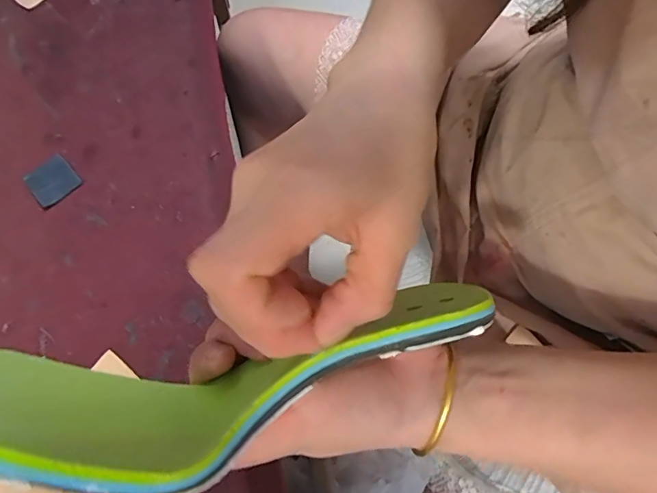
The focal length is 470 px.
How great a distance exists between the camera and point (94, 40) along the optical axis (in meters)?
0.391

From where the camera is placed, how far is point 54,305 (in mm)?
303

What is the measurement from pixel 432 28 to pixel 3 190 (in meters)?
0.311

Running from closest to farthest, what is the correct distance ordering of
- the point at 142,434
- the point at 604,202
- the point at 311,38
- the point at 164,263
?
the point at 142,434 → the point at 604,202 → the point at 164,263 → the point at 311,38

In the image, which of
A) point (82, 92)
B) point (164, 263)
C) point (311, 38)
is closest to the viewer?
point (164, 263)

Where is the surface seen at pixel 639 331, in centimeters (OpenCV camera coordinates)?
(19.0, 5.2, 28.8)

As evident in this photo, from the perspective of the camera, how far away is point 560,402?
0.678 feet

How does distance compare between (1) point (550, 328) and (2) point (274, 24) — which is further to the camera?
(2) point (274, 24)

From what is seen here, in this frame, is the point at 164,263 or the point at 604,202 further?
the point at 164,263

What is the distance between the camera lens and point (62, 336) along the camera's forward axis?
11.59 inches

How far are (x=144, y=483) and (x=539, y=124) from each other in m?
0.307

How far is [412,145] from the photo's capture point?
177 mm

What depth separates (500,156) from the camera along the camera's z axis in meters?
0.348

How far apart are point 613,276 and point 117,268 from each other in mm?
312

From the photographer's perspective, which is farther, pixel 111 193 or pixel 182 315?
pixel 111 193

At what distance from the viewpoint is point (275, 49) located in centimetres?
51.8

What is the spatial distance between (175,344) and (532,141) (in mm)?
270

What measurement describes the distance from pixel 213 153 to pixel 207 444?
0.781 feet

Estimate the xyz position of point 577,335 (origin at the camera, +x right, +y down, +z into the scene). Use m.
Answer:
(0.163, 0.058, 0.309)

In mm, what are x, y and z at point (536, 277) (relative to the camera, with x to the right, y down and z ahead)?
(148, 22, 336)

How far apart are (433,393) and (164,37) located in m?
0.350

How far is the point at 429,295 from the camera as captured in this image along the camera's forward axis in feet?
0.755

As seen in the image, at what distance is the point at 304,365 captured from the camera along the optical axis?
18.8cm
